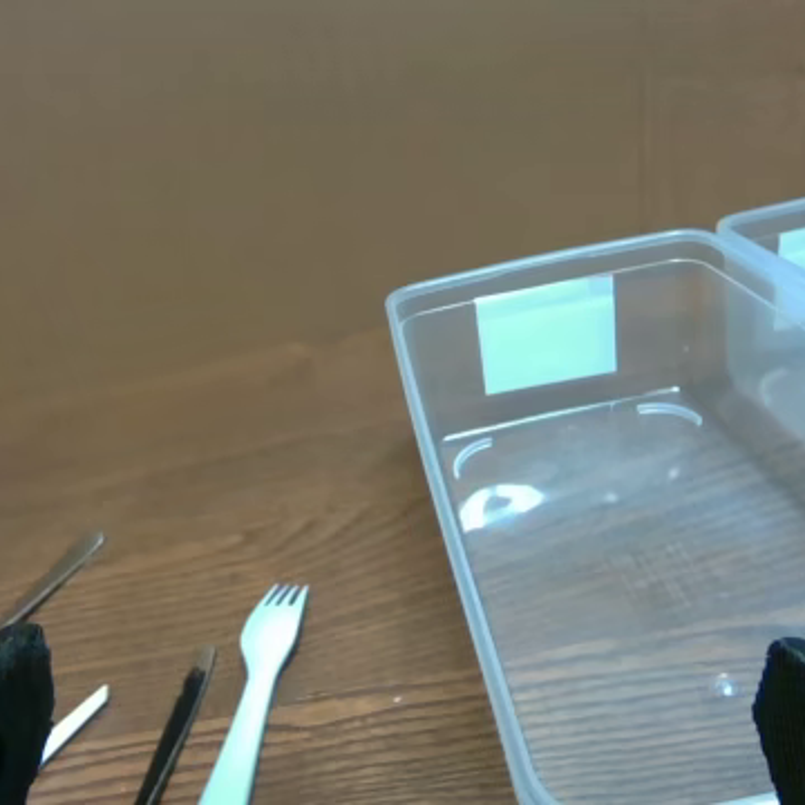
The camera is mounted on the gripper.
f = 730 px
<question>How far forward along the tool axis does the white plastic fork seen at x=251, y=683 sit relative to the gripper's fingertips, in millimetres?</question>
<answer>approximately 152 mm</answer>
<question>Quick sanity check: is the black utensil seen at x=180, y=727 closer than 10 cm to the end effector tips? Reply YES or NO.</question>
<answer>NO</answer>
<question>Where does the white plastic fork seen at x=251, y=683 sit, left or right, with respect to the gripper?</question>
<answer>left</answer>
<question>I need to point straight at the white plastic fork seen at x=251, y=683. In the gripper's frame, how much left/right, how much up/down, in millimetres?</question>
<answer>left by 66 mm; down by 168 mm</answer>
